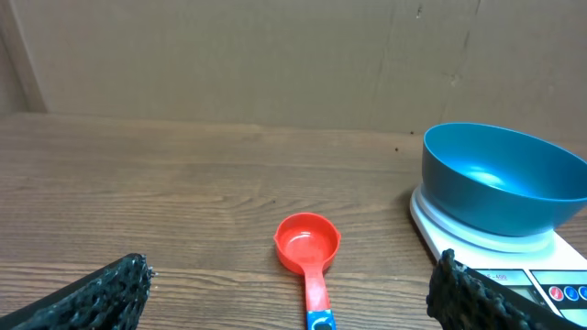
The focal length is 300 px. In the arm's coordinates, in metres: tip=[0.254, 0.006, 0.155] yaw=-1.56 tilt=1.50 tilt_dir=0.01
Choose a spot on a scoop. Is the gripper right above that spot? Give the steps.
Scoop: at (308, 247)
Spot straight below the gripper: below the image
Error right in the image: about 0.026 m
Error up in the image: about 0.164 m
Image right, in the arm's axes = (cos(yaw), sin(yaw)) = (cos(-1.56), sin(-1.56)) = (0.011, -1.000)
Image up, in the arm's axes = (-sin(yaw), cos(yaw)) = (1.000, 0.011)
Move = error right * image right + error up * image up = 0.026 * (0.011, -1.000) + 0.164 * (1.000, 0.011) = (0.164, -0.024) m
Target = tip + move = (0.254, 0.006) + (0.164, -0.024) = (0.418, -0.018) m
Distance to move = sqrt(0.164^2 + (-0.024)^2) = 0.166 m
Lined up (within 0.02 m)? 0.166 >= 0.02, so no
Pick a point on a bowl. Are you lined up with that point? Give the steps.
Bowl: at (500, 179)
Spot straight below the gripper: below the image
Error right in the image: about 0.276 m
Error up in the image: about 0.258 m
Image right, in the arm's axes = (cos(yaw), sin(yaw)) = (cos(-1.56), sin(-1.56)) = (0.011, -1.000)
Image up, in the arm's axes = (-sin(yaw), cos(yaw)) = (1.000, 0.011)
Move = error right * image right + error up * image up = 0.276 * (0.011, -1.000) + 0.258 * (1.000, 0.011) = (0.261, -0.273) m
Target = tip + move = (0.254, 0.006) + (0.261, -0.273) = (0.515, -0.267) m
Distance to move = sqrt(0.261^2 + (-0.273)^2) = 0.378 m
Lined up (within 0.02 m)? 0.378 >= 0.02, so no
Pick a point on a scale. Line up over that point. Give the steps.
Scale: at (477, 243)
Spot straight below the gripper: below the image
Error right in the image: about 0.198 m
Error up in the image: about 0.157 m
Image right, in the arm's axes = (cos(yaw), sin(yaw)) = (cos(-1.56), sin(-1.56)) = (0.011, -1.000)
Image up, in the arm's axes = (-sin(yaw), cos(yaw)) = (1.000, 0.011)
Move = error right * image right + error up * image up = 0.198 * (0.011, -1.000) + 0.157 * (1.000, 0.011) = (0.159, -0.196) m
Target = tip + move = (0.254, 0.006) + (0.159, -0.196) = (0.413, -0.190) m
Distance to move = sqrt(0.159^2 + (-0.196)^2) = 0.252 m
Lined up already (within 0.02 m)? 0.252 >= 0.02, so no
